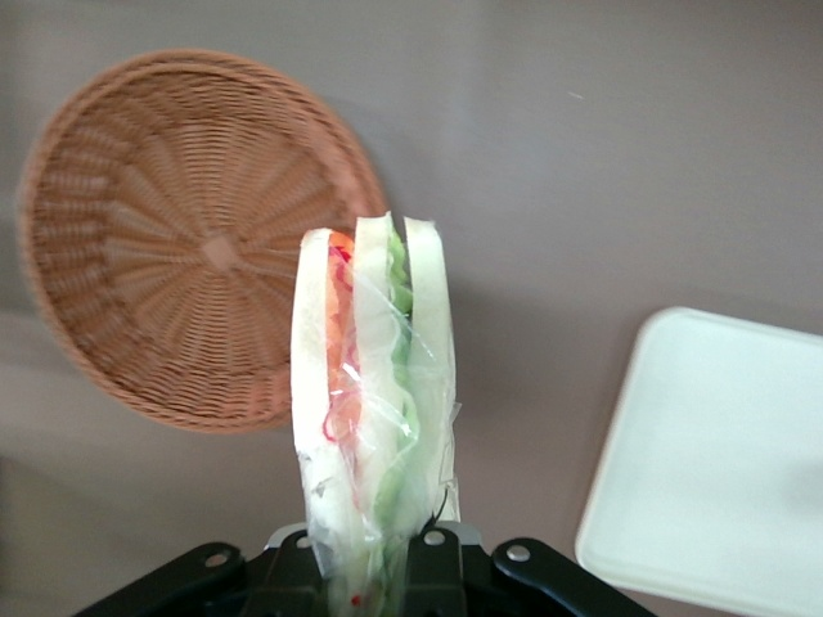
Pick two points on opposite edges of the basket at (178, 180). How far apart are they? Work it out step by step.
Real span ≈ 28.4 cm
Edge pixels: (111, 393), (261, 66)
Span in the image = sqrt((261 - 111)^2 + (393 - 66)^2) = 360 px
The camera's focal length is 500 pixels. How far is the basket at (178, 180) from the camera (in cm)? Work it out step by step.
Distance from the camera = focal length * real span / span in the image = 500 * 28.4 / 360 = 39.4 cm
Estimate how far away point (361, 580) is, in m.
0.111
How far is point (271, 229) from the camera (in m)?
0.419
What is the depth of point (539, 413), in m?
0.447
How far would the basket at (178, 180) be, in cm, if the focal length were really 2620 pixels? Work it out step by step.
Distance from the camera = focal length * real span / span in the image = 2620 * 28.4 / 360 = 206.7 cm
